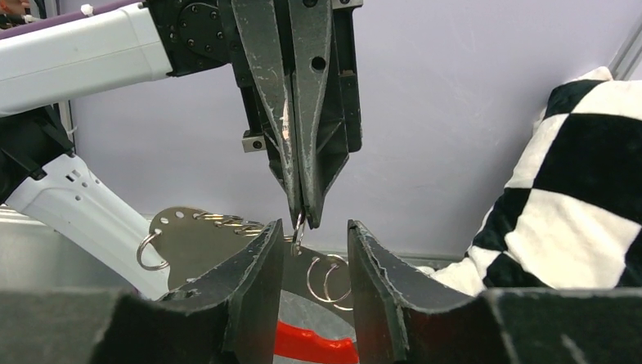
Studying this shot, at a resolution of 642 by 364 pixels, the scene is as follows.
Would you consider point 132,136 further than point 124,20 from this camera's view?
Yes

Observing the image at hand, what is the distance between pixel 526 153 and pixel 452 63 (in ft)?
0.719

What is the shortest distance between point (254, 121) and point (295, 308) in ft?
1.479

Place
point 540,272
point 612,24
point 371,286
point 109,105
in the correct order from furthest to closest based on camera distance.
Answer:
point 612,24
point 109,105
point 540,272
point 371,286

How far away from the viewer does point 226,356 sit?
0.201 ft

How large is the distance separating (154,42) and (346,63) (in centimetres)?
15.2

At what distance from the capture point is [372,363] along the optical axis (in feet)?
0.287

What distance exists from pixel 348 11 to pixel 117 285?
0.556m

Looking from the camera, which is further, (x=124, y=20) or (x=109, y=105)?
(x=109, y=105)

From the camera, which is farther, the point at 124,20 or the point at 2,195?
the point at 2,195

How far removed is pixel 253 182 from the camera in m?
0.727

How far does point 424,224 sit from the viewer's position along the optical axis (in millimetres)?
857

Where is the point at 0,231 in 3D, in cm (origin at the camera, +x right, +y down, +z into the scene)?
(-54.8, 8.5, 59.5)

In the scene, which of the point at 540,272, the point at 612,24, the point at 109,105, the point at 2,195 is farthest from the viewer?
the point at 612,24

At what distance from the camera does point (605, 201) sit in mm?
510

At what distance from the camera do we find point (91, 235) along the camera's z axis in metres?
0.364

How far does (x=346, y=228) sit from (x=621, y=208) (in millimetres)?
493

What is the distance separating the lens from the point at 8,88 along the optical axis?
11.20 inches

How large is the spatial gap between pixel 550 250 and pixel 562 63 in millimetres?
406

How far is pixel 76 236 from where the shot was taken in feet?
1.187

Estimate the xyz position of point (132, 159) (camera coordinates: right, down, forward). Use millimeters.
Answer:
(-356, -41, 661)

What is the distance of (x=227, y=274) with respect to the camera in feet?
0.293

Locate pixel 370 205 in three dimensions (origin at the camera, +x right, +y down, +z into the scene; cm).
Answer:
(11.1, 5.4, 80.3)
